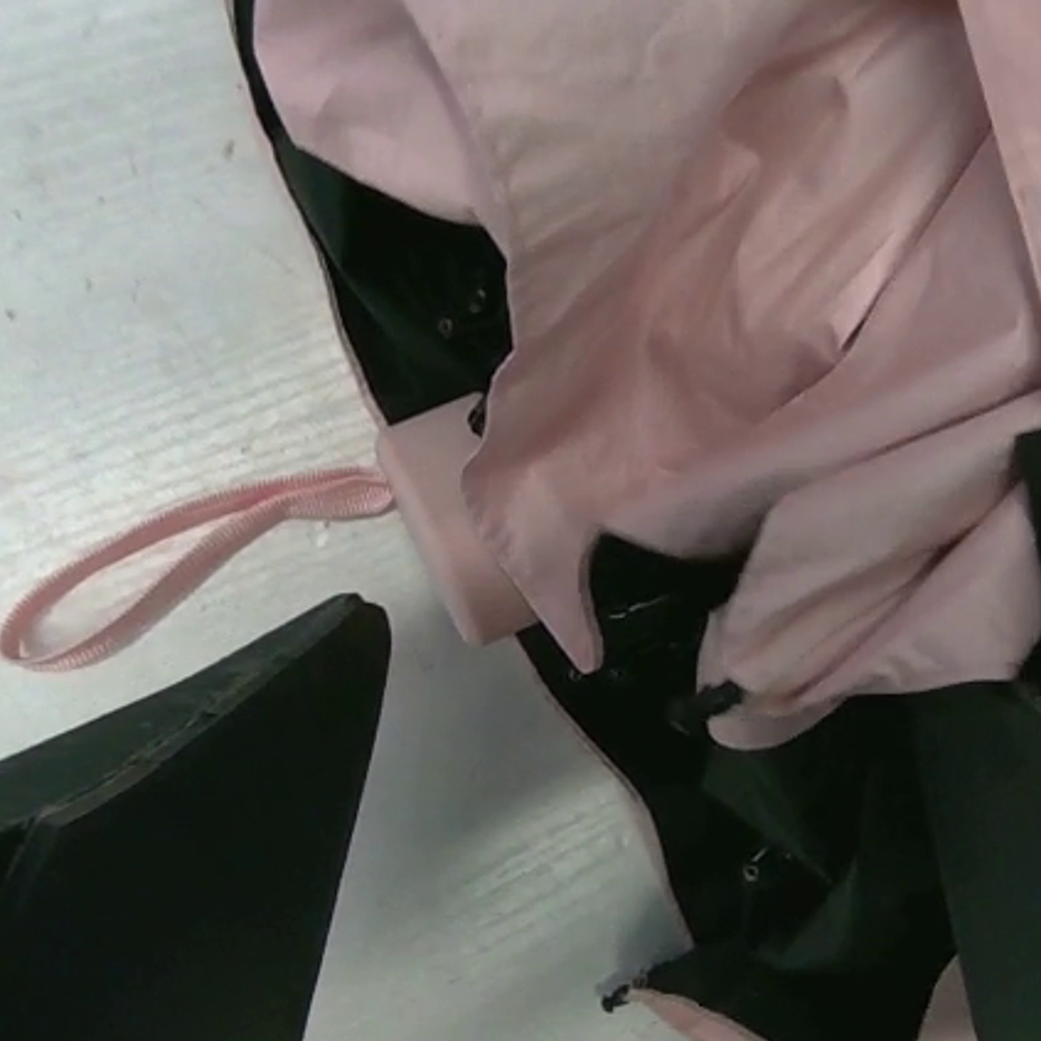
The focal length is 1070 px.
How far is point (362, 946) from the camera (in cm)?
21.4
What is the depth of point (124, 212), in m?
0.208
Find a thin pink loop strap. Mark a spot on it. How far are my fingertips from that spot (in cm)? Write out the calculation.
Where the fingertips would meet: pixel (636, 619), depth ≈ 14.9 cm
Thin pink loop strap: pixel (343, 495), depth ≈ 21.6 cm
Ahead = object depth − fingertip depth = 21.6 − 14.9 = 6.7 cm
Right of the fingertips ≈ -6.2 cm
Down from the fingertips ≈ -1.7 cm
Straight-line distance = √(ahead² + right² + down²) = √(6.7² + (-6.2)² + (-1.7)²) = 9.3 cm
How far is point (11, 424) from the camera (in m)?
0.202
